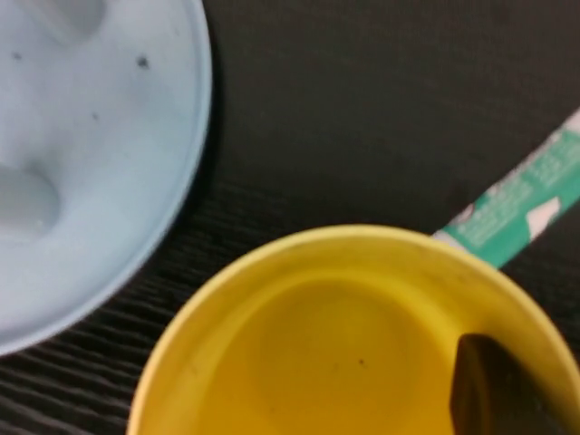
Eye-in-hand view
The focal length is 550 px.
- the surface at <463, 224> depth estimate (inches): 7
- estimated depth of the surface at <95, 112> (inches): 8
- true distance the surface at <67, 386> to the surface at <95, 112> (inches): 4
